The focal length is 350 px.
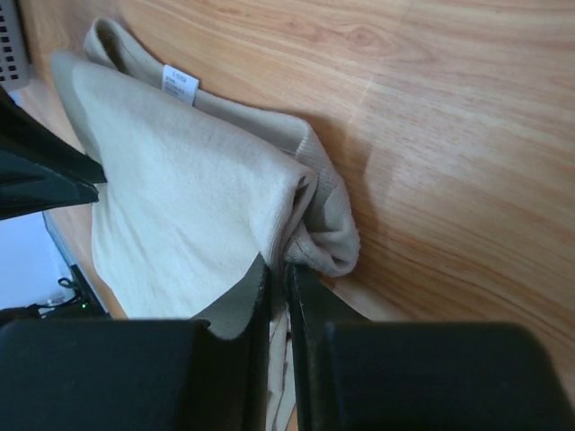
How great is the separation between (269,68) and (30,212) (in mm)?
217

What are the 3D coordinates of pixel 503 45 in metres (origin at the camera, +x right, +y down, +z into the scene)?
(0.049, -0.037, 0.076)

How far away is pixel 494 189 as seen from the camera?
8.6 cm

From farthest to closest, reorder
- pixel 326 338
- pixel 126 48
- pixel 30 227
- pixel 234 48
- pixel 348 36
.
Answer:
pixel 30 227 > pixel 126 48 > pixel 234 48 > pixel 348 36 > pixel 326 338

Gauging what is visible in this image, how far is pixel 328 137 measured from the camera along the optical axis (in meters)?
0.120

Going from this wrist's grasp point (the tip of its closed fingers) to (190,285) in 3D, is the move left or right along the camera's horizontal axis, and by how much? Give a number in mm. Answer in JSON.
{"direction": "left", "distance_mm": 54}

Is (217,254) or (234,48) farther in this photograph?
(217,254)

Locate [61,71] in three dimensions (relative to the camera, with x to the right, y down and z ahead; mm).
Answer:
(-147, -94, 227)

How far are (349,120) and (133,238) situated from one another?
20.1cm

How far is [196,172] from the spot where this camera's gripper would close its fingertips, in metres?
0.053

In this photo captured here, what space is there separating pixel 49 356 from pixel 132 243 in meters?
0.243

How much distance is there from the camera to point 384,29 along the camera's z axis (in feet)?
0.311

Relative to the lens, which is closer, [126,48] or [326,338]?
[326,338]

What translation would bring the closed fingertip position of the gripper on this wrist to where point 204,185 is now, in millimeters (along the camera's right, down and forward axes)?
(-33, -33, 3)

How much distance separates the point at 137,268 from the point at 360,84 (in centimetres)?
22.2

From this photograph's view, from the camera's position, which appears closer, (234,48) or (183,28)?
(234,48)

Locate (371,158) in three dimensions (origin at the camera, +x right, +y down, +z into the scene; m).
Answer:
(0.028, -0.017, 0.110)

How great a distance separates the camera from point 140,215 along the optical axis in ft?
0.767

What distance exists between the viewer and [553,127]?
2.91 inches

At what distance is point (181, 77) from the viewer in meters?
0.172

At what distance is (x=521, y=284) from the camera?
87 millimetres

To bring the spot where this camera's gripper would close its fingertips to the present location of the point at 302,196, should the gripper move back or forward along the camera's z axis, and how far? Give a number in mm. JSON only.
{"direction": "back", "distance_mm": 29}

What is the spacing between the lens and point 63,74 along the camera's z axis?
0.226 meters

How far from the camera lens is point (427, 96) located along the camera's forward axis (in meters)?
0.092

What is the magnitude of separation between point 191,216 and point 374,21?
0.394ft

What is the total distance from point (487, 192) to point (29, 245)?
90.8cm

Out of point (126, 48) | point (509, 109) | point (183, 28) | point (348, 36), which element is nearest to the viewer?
point (509, 109)
